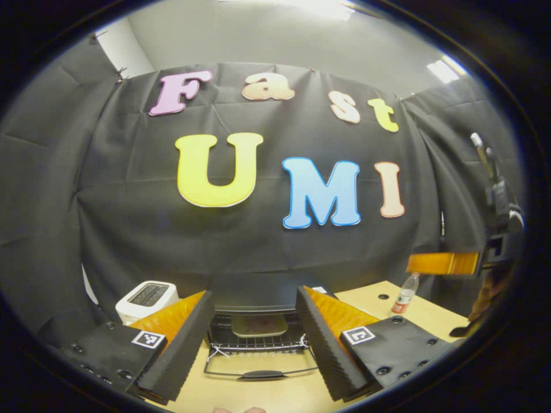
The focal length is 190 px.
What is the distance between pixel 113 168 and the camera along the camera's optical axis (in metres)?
0.538

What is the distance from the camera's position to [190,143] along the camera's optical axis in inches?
24.85

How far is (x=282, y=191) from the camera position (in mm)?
703

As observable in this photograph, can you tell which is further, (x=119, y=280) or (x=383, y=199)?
(x=383, y=199)

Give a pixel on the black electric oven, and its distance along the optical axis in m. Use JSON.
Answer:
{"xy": [254, 293], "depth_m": 0.440}

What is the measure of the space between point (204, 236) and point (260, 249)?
22.2 centimetres

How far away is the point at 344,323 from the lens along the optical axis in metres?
0.082

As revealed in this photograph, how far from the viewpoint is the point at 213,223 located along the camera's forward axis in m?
0.646

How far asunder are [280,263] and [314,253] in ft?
0.494

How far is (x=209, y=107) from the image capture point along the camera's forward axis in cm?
65.9

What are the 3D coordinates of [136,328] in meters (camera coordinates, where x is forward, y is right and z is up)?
(0.056, -0.072, -0.078)

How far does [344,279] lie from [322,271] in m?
0.139

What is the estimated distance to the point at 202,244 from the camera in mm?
637

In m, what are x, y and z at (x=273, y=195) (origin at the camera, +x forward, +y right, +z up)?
(0.696, -0.007, 0.048)

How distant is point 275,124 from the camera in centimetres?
70.9

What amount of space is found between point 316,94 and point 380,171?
0.539 m

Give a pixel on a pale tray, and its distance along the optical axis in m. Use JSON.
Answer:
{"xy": [259, 324], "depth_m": 0.456}

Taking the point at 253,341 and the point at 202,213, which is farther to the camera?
the point at 202,213

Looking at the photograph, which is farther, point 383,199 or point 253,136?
point 383,199

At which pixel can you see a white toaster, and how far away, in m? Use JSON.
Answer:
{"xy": [146, 298], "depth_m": 0.357}
